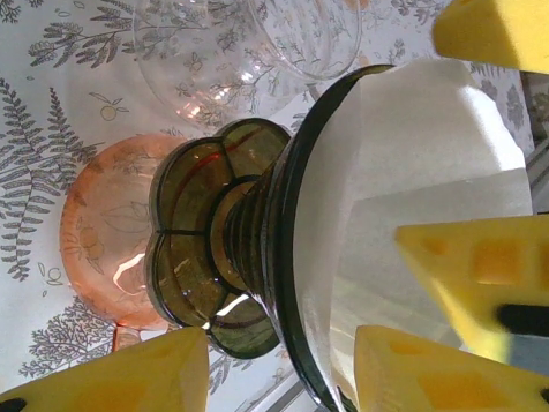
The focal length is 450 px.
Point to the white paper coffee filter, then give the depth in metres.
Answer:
(420, 135), 0.106 metres

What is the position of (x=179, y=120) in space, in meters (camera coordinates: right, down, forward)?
(-0.057, -0.052, 0.269)

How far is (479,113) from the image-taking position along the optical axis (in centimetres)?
11.6

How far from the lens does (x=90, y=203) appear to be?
233 mm

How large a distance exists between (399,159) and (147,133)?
0.608 feet

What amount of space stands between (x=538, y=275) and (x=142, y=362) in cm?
7.5

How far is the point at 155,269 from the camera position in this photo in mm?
158

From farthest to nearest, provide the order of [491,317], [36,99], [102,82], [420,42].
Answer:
[420,42] > [102,82] > [36,99] > [491,317]

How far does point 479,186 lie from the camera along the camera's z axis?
11.8 cm

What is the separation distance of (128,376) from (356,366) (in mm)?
45

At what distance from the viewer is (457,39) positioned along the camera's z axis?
0.155 m

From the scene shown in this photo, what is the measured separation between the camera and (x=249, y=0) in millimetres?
301

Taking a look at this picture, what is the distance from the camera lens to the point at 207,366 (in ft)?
0.312

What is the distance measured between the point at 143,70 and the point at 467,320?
0.223m

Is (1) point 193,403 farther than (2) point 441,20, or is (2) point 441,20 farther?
(2) point 441,20

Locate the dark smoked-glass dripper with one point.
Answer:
[213, 252]

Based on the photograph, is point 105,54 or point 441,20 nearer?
point 441,20

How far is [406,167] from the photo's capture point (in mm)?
105

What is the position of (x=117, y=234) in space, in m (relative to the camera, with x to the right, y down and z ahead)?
(-0.085, 0.015, 0.243)
